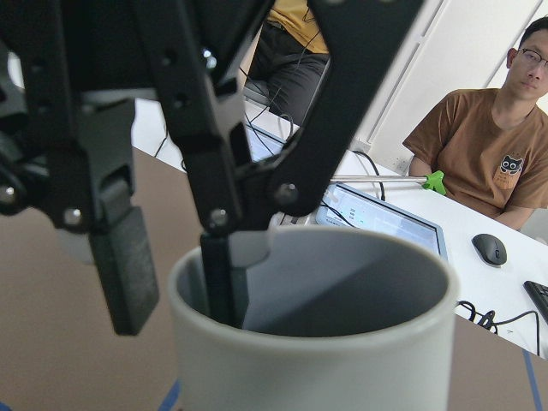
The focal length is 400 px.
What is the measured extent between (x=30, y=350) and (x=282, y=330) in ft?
0.962

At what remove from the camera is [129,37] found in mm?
98

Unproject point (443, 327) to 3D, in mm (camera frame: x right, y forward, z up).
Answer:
(44, 104, -32)

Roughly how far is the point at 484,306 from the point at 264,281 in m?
0.812

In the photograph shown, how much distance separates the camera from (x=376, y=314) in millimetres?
145

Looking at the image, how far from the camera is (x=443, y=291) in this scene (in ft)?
0.384

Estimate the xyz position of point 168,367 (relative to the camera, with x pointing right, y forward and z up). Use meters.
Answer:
(-0.101, 0.373, -0.154)

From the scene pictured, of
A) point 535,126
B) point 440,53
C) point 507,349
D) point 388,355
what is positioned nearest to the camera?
point 388,355

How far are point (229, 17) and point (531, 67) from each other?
1.480m

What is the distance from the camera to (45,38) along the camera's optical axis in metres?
0.095

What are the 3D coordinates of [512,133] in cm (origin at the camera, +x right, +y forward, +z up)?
(82.2, 136.9, 24.6)

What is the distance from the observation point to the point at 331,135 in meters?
0.101

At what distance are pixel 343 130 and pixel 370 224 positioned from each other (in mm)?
797

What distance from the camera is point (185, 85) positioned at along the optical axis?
100mm

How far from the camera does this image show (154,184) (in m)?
0.595

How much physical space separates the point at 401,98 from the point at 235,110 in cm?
237.3

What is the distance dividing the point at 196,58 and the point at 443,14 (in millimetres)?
2350

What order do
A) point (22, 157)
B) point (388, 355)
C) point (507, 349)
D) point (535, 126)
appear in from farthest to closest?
1. point (535, 126)
2. point (507, 349)
3. point (22, 157)
4. point (388, 355)

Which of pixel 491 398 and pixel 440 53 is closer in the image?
pixel 491 398

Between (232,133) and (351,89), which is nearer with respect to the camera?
(351,89)

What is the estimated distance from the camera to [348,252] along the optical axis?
150 millimetres

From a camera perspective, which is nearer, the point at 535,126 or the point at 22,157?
the point at 22,157

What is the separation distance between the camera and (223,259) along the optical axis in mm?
123
